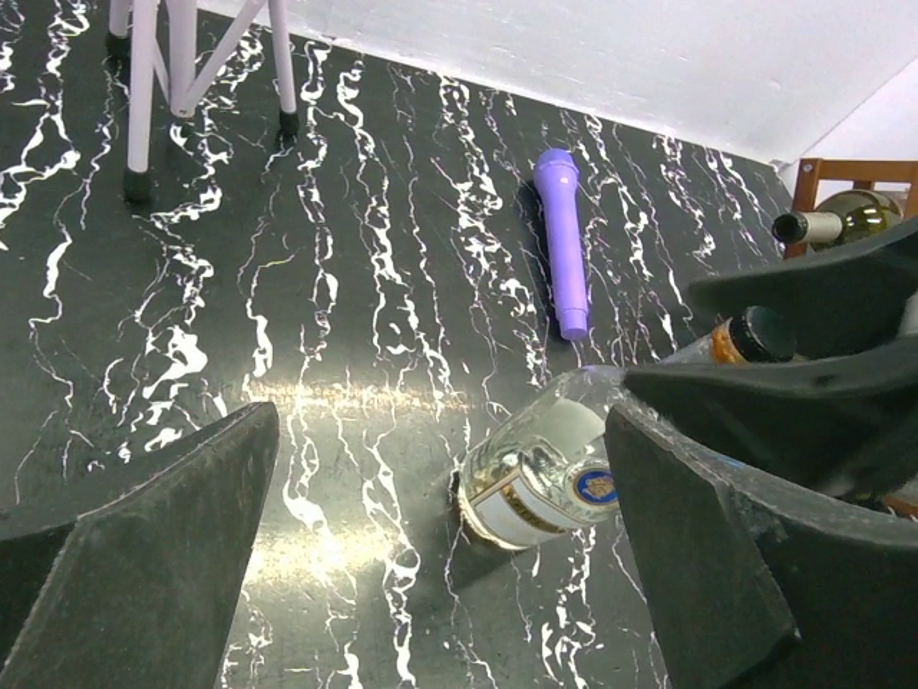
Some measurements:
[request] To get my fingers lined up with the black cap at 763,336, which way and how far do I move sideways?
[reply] Right by 13.6 cm.
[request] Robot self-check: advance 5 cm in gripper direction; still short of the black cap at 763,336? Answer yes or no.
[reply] Yes.
